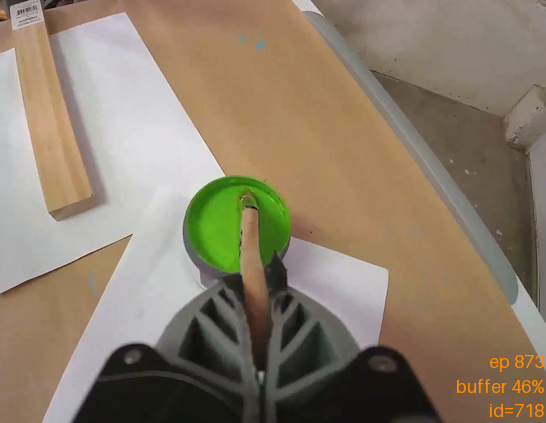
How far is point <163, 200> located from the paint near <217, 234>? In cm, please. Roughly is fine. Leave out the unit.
11
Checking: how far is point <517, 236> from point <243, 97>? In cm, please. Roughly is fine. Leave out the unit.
133
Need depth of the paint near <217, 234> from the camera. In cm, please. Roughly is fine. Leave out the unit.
23
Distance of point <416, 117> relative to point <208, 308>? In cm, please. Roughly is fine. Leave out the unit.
154
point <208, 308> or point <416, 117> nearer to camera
point <208, 308>
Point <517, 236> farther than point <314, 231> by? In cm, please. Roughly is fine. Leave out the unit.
96
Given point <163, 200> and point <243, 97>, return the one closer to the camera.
point <163, 200>
